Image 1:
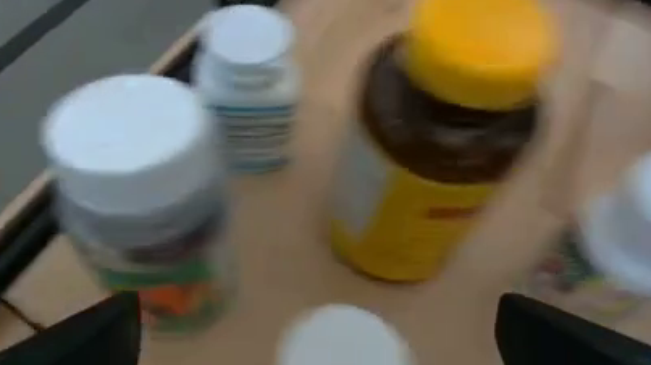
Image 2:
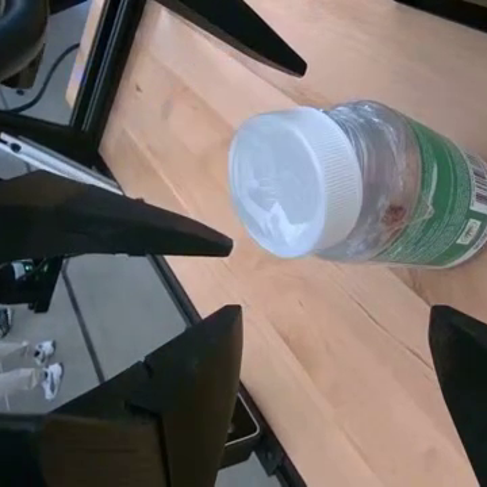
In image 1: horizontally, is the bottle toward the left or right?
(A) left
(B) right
B
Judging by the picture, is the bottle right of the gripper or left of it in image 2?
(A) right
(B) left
A
